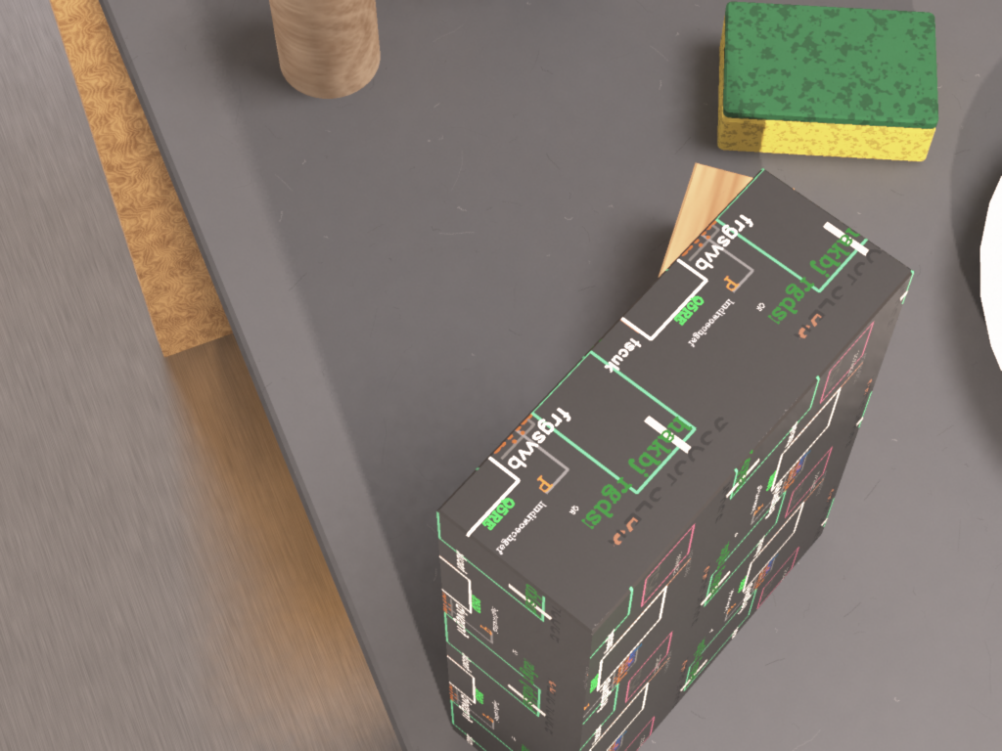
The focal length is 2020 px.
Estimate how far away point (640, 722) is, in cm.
72.7
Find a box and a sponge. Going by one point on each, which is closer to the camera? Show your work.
Box: at (664, 481), depth ~ 58.8 cm
Sponge: at (827, 81), depth ~ 86.8 cm
Depths: 58.8 < 86.8
Answer: box
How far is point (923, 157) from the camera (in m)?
0.88
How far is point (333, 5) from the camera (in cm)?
84.6
